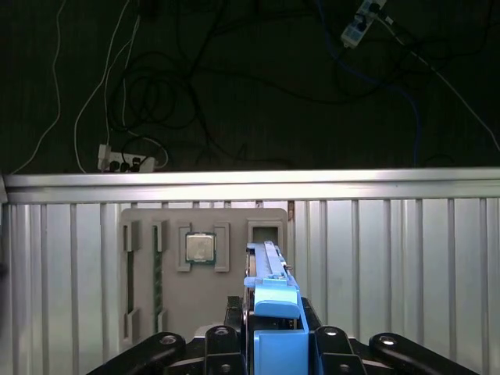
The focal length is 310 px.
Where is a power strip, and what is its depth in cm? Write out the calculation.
Pixel: (358, 27)
Edges: (354, 16), (370, 26)
Size in the image = √((370 − 354)² + (26 − 16)²) = 19 px
Physical size ≈ 7.4 cm
Depth = focal length × physical size / size in the image = 310 × 7.4 / 19 = 120.7 cm
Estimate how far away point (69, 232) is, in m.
0.40
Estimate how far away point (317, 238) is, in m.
0.39
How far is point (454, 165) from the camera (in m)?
1.22
